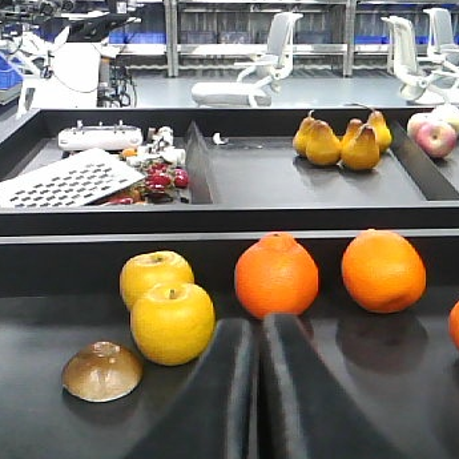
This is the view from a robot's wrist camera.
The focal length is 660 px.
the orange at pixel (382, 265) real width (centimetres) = 9.0
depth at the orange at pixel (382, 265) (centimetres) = 71.5
